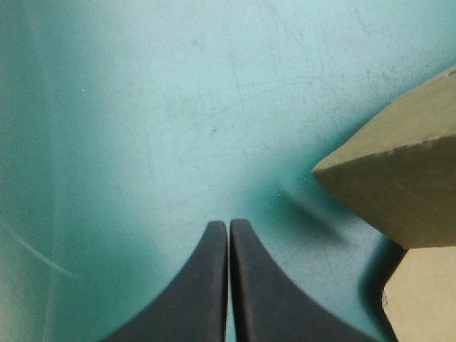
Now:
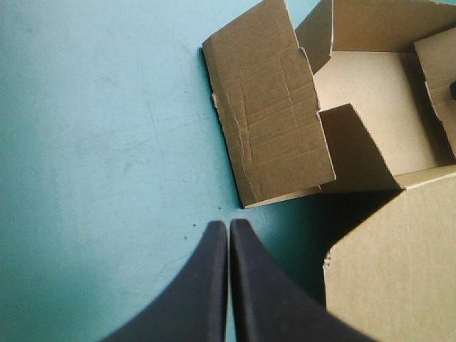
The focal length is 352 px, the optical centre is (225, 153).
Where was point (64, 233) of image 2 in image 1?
[156, 192]
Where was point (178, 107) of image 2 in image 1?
[263, 71]
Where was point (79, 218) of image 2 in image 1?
[169, 179]
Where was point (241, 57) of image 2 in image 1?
moved
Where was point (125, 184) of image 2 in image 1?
[211, 148]
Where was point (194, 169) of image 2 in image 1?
[278, 136]
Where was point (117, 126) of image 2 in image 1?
[204, 90]
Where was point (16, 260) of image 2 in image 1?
[114, 215]
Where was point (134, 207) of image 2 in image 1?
[219, 172]
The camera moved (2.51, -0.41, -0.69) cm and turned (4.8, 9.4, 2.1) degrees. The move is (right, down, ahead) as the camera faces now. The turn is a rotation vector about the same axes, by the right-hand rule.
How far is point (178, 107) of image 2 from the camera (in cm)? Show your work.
Same point in image 1: (263, 71)
Lens distortion: small
Without the rotation = (263, 71) rotated by (-4.8, -9.4, -2.1) degrees = (202, 102)
Parallax in x = 202 - 178 = 24 px
Pixels from centre = 202 - 225 = -23 px
Depth = (focal length * move right - pixels from centre * move ahead) / parallax = (352 * 2.51 - (-23) * (-0.69)) / 24 = (883.52 - 15.87) / 24 = 867.65 / 24 = 36.2 cm
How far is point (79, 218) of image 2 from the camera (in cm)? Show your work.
Same point in image 1: (169, 179)
Lens distortion: small
Without the rotation = (169, 179) rotated by (-4.8, -9.4, -2.1) degrees = (108, 214)
Parallax in x = 108 - 79 = 29 px
Pixels from centre = 108 - 225 = -117 px
Depth = (focal length * move right - pixels from centre * move ahead) / parallax = (352 * 2.51 - (-117) * (-0.69)) / 29 = (883.52 - 80.73) / 29 = 802.79 / 29 = 27.7 cm
